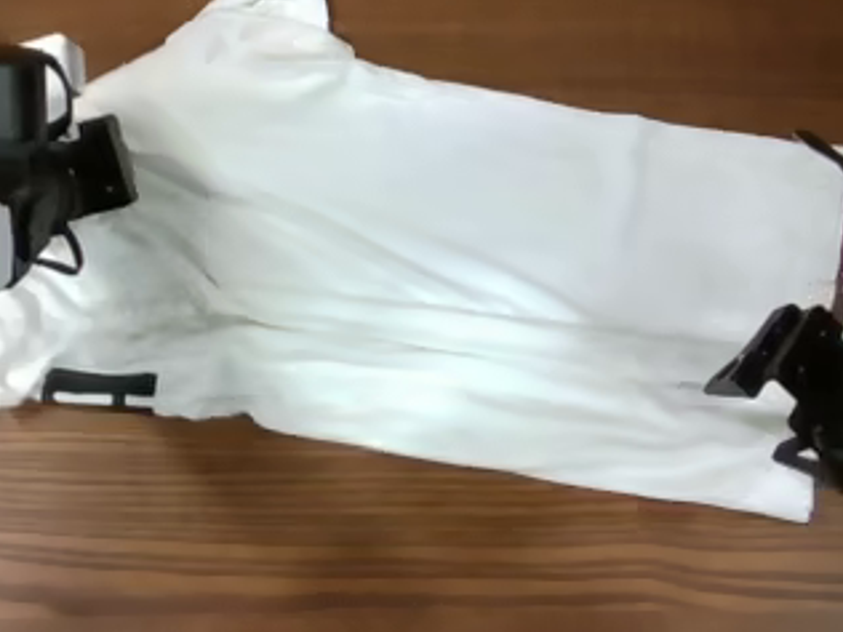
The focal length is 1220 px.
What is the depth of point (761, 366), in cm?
78.1
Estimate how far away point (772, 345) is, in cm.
78.1
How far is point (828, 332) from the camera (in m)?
0.773
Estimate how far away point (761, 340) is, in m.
0.784
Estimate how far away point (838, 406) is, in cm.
74.5
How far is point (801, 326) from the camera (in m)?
0.770
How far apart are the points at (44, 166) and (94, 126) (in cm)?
6.2
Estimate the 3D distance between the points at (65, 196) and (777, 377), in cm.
48.0
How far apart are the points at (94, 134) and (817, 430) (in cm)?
52.3
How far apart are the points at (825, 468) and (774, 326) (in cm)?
10.3
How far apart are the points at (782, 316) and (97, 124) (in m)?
0.483
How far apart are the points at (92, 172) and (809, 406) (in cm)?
50.8
